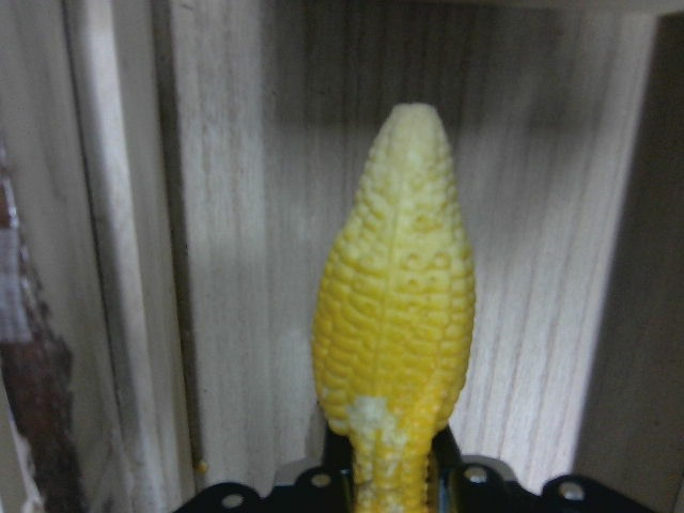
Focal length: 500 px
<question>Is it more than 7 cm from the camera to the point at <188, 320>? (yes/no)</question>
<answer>Yes</answer>
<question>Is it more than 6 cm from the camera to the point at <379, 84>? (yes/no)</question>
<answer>Yes</answer>
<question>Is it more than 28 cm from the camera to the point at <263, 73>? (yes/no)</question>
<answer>No</answer>
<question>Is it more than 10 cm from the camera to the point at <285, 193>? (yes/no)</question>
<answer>Yes</answer>
